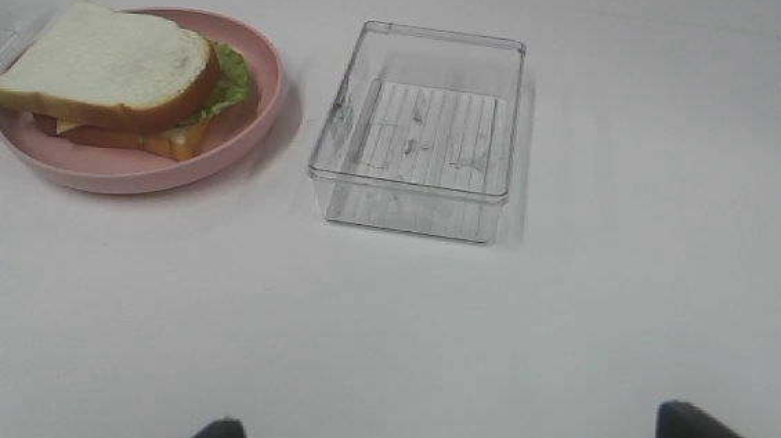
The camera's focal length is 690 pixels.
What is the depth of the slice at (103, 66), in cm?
47.9
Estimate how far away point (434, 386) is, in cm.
40.3
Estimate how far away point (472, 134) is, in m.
0.55
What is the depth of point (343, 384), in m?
0.40
